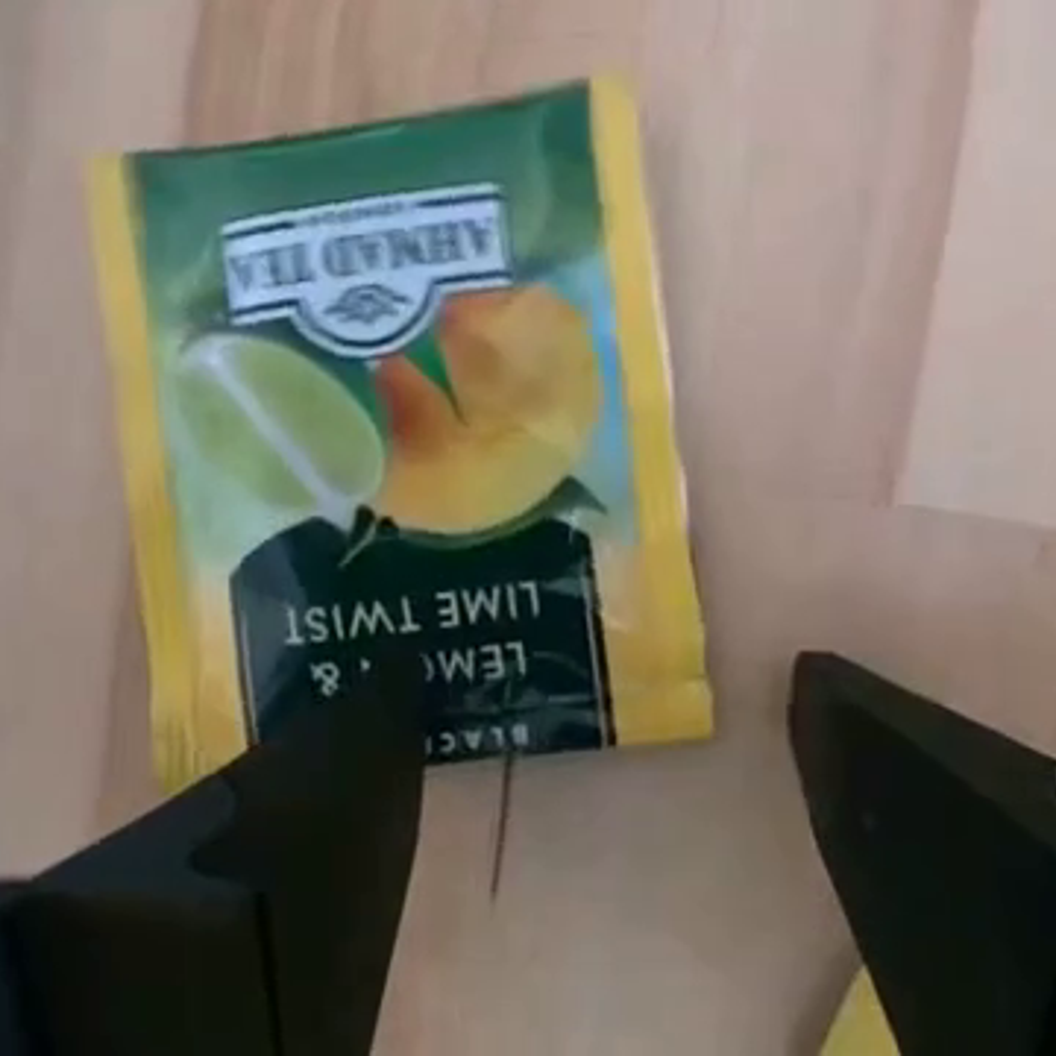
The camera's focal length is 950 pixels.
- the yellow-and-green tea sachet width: 6.3 cm.
